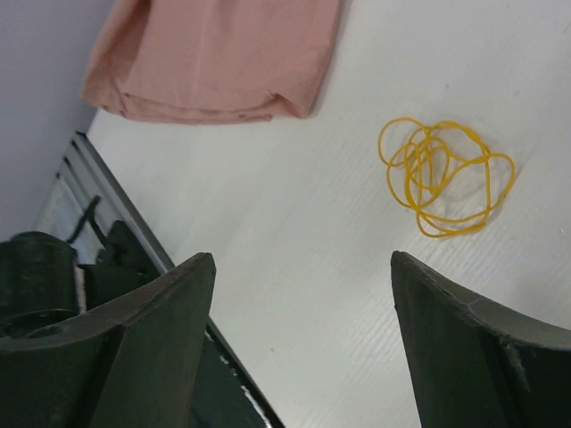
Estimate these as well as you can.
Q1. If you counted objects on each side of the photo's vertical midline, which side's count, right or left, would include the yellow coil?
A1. right

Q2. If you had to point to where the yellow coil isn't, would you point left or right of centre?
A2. left

